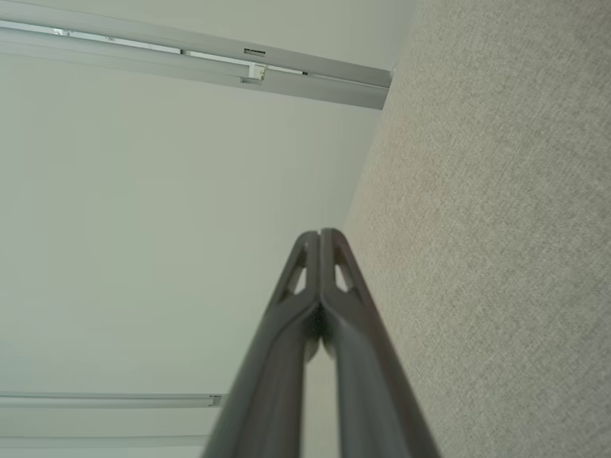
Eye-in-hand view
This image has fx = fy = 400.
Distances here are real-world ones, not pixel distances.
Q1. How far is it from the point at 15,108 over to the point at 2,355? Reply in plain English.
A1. I'd say 701mm.

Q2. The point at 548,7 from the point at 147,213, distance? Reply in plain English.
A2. About 767mm, straight-line.

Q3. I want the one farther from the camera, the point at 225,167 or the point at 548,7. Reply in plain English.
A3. The point at 225,167 is more distant.

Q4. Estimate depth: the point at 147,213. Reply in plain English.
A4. Depth: 807mm.

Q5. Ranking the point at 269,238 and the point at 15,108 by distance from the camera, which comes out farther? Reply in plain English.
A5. The point at 269,238.

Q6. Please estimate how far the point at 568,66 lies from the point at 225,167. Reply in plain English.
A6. 656mm or so.

